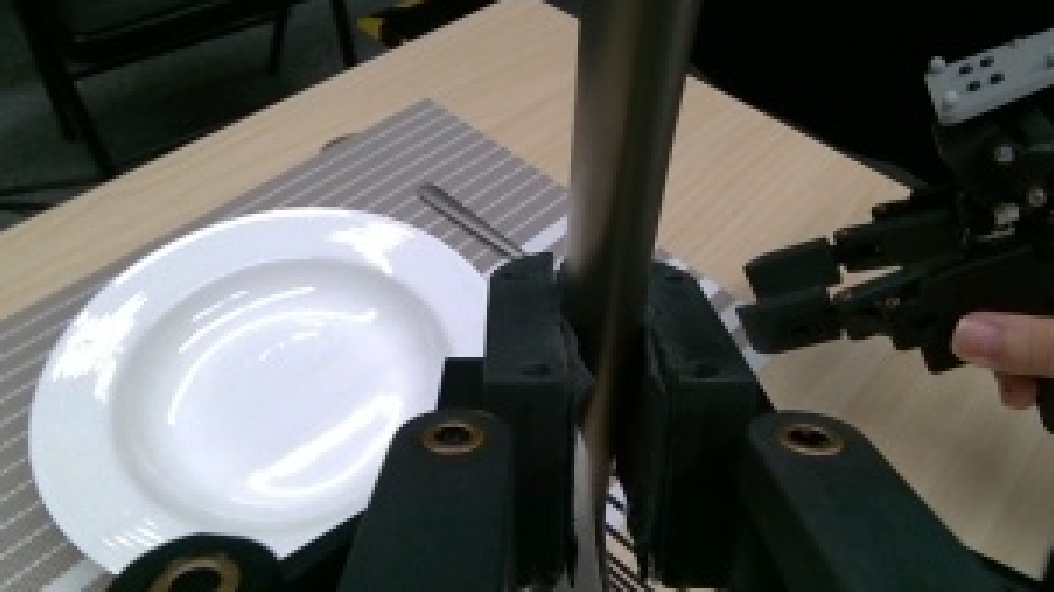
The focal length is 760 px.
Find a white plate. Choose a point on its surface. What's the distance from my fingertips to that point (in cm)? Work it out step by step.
Where the fingertips would meet: pixel (590, 334), depth ≈ 11.4 cm
White plate: pixel (243, 366), depth ≈ 37.6 cm
Forward = object depth - fingertip depth = 37.6 - 11.4 = 26.2 cm
Right of the fingertips ≈ -14.9 cm
Down from the fingertips ≈ 3.3 cm
Straight-line distance = sqrt(forward^2 + right^2 + down^2) = sqrt(26.2^2 + (-14.9)^2 + 3.3^2) = 30.3 cm
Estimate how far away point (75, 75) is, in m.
1.118
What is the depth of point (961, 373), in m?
0.407
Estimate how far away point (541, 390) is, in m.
0.077
